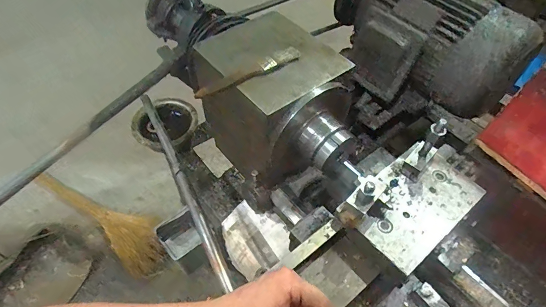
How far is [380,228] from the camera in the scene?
1.406 feet

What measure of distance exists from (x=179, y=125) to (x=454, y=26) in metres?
0.576

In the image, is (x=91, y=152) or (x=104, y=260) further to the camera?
(x=91, y=152)

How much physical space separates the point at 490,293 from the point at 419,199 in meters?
0.156

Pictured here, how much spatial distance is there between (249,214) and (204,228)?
0.169 meters

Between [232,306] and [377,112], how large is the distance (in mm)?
528

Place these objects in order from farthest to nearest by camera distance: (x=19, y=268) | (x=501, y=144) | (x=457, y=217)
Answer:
(x=19, y=268), (x=501, y=144), (x=457, y=217)

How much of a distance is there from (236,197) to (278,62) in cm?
33.4

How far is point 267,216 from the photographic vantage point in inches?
24.07

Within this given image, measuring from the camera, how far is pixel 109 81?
0.910 m

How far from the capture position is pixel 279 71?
1.467 feet

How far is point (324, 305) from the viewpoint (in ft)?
0.961

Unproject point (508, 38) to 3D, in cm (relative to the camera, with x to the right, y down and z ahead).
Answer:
(37.8, -18.4, 54.6)

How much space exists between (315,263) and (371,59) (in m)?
0.394

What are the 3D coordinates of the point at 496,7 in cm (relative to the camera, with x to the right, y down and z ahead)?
(38.0, -24.8, 57.9)

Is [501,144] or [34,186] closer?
[501,144]

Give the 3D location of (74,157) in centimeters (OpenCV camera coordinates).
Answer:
(-86.1, 1.6, 148.0)

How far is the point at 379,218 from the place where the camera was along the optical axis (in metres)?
0.437

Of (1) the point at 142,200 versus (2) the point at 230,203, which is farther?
(1) the point at 142,200

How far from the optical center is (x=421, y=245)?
1.365ft

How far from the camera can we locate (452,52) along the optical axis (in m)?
0.588

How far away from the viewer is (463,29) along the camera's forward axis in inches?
22.95

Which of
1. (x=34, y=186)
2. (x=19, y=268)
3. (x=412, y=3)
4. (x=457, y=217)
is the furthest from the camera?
(x=34, y=186)
